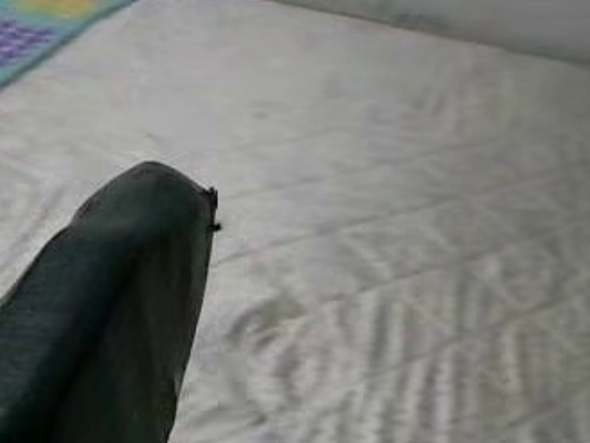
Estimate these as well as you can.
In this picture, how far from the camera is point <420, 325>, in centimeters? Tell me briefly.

From the viewpoint of this photo, point <420, 325> is 65.9 cm away.

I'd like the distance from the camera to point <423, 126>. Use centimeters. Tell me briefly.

Relative to the camera, point <423, 126> sits at a depth of 97.0 cm.

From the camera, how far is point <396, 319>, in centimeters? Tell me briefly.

The estimated depth of point <396, 319> from the camera is 66.4 cm.

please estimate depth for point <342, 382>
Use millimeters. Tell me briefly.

The estimated depth of point <342, 382> from the camera is 598 mm.

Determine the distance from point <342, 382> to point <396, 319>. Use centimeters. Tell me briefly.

Going straight from point <342, 382> to point <396, 319> covers 9.4 cm.

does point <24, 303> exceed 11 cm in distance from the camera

no

